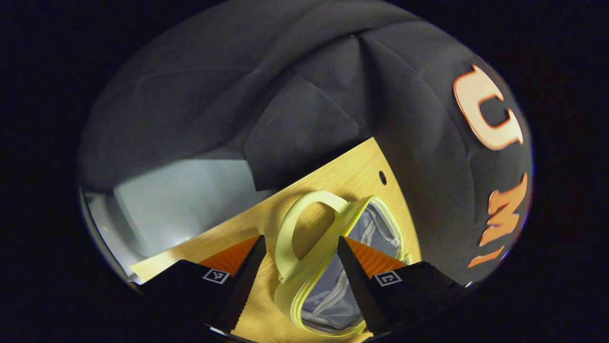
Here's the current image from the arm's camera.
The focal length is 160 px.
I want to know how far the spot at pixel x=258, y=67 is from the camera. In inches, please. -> around 14.6 inches
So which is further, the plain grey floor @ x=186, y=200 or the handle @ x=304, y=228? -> the plain grey floor
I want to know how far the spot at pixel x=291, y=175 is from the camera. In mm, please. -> around 857 millimeters
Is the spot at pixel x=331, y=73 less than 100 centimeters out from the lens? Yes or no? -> yes
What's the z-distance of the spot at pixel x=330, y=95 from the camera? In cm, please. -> around 56.5 centimeters
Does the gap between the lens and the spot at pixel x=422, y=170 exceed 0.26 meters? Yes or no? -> yes
